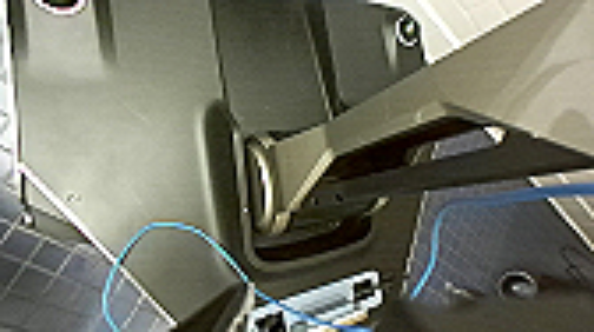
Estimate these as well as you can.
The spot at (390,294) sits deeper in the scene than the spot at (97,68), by 140 mm.
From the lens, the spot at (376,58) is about 563 mm away.
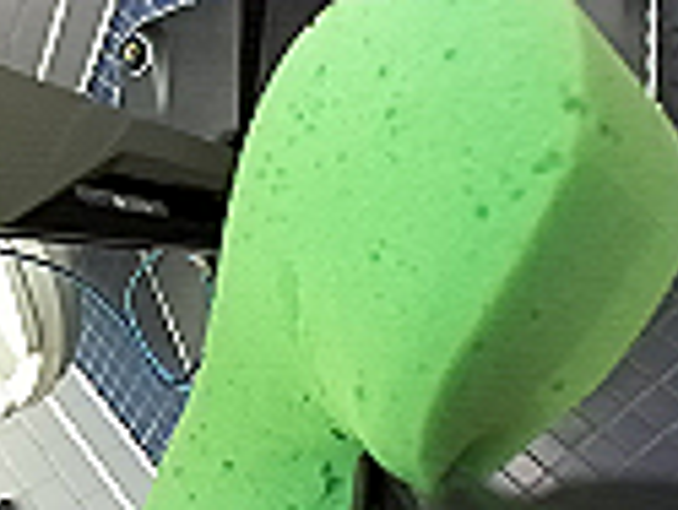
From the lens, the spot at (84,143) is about 259 mm away.
